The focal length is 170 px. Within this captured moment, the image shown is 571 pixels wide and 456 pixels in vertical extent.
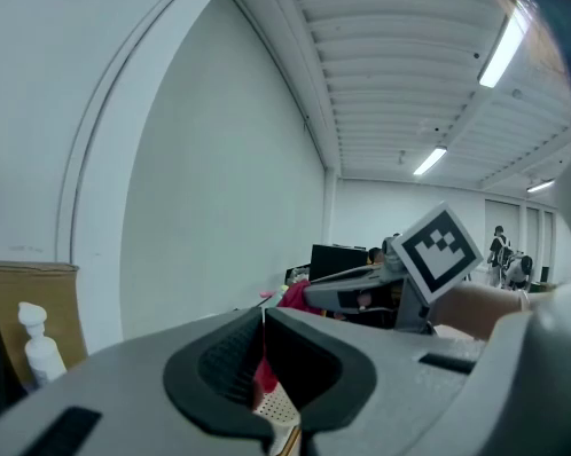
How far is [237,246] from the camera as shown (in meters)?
1.039

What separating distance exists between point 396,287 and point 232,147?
3.174 ft

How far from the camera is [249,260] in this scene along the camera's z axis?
1.196 metres

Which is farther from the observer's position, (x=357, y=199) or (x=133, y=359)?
(x=357, y=199)

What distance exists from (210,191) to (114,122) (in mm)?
563

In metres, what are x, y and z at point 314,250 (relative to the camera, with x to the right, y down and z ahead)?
(0.245, 0.186, 1.436)

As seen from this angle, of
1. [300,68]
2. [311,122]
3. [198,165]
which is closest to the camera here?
[198,165]

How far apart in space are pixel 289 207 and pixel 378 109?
84.90 inches

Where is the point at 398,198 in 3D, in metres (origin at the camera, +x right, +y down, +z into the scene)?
(3.266, -0.821, 4.581)

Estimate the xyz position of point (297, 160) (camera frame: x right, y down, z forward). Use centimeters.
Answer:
(16.2, -84.2, 209.2)

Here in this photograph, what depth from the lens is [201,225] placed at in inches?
28.69

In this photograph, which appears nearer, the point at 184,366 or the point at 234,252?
the point at 184,366

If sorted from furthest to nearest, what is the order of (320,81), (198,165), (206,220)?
1. (320,81)
2. (206,220)
3. (198,165)

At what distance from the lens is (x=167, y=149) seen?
511 millimetres

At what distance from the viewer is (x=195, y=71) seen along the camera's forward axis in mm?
535

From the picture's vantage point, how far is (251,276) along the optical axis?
1.251 m

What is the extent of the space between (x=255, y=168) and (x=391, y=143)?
11.152 feet

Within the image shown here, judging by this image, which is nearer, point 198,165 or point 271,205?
point 198,165

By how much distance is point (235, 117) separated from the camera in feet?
2.834

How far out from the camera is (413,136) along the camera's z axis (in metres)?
2.721

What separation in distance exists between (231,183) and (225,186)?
0.175ft

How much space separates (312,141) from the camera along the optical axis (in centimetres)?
287.7

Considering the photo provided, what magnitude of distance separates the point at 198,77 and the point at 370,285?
37.75 inches
